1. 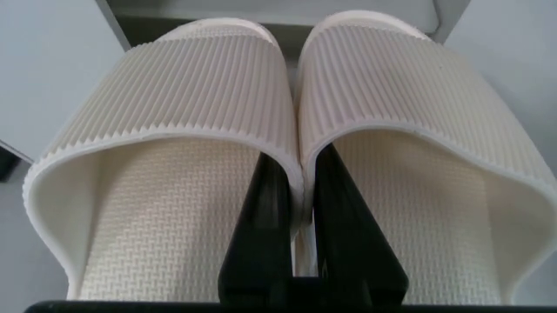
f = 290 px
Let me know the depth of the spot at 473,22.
36cm
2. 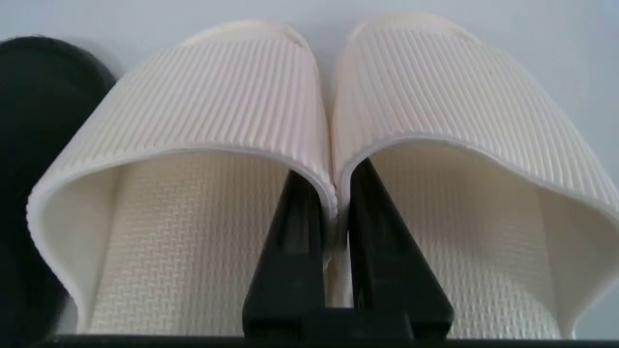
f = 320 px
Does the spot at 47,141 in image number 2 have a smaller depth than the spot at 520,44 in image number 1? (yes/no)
Yes
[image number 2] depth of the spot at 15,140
17cm
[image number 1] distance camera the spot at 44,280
46cm
